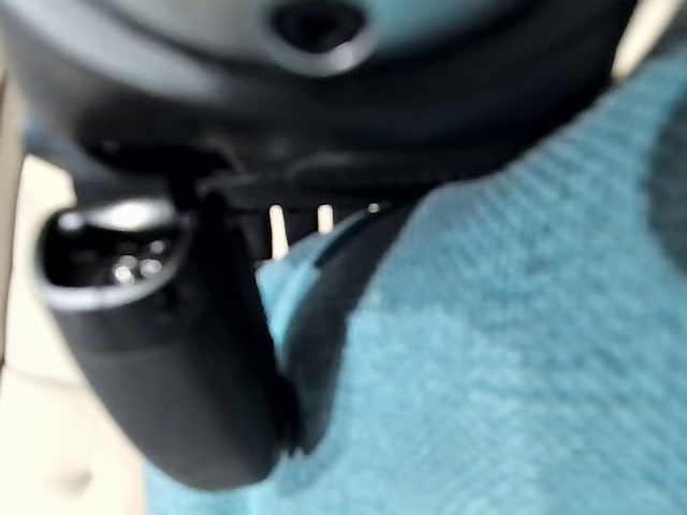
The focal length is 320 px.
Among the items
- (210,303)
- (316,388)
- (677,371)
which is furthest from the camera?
(316,388)

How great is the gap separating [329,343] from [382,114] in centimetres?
5.1

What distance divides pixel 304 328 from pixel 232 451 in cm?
3.3

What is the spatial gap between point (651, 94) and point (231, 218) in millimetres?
67

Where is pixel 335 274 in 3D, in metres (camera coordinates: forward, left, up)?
(0.079, 0.002, -0.001)

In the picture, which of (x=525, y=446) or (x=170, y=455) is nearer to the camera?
(x=525, y=446)

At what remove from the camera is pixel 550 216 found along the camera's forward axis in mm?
48

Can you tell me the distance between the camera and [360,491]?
78mm

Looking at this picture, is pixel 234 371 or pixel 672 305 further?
pixel 234 371

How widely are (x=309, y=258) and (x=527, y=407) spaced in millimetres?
60

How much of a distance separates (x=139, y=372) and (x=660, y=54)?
0.095 metres

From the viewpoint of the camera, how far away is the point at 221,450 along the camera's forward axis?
3.05 inches

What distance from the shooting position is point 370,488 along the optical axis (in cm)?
7.6

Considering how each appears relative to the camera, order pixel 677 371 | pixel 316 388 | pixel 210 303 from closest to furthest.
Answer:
pixel 677 371 < pixel 210 303 < pixel 316 388

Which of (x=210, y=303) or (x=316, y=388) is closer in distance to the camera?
(x=210, y=303)

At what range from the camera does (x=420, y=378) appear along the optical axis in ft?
0.211

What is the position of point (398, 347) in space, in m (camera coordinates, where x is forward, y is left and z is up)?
(0.067, -0.012, -0.016)

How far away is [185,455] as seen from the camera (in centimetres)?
7.7

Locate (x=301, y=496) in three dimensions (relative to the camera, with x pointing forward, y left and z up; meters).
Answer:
(0.089, 0.011, -0.062)

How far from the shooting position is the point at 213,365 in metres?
0.065

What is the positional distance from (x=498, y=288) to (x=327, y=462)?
61 millimetres

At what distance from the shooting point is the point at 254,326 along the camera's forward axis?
72 millimetres

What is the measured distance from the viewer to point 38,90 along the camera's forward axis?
0.146 ft
